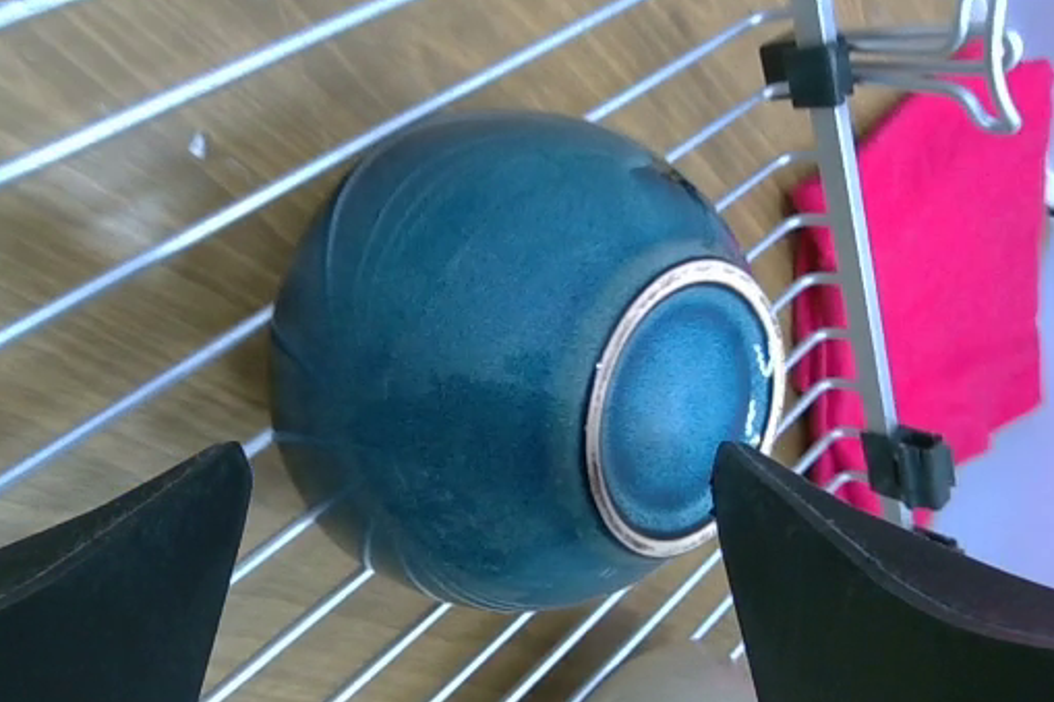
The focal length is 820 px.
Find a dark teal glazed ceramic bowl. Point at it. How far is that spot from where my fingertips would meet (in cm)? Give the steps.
Where the fingertips would meet: pixel (475, 462), depth ≈ 14.9 cm
Dark teal glazed ceramic bowl: pixel (529, 334), depth ≈ 14.6 cm
Forward = object depth − fingertip depth = 14.6 − 14.9 = -0.3 cm
Right of the fingertips ≈ 1.0 cm
Down from the fingertips ≈ -2.3 cm
Straight-line distance = √(forward² + right² + down²) = √((-0.3)² + 1.0² + (-2.3)²) = 2.5 cm
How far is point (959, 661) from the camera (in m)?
0.065
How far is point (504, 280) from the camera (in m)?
0.149
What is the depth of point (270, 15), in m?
0.207
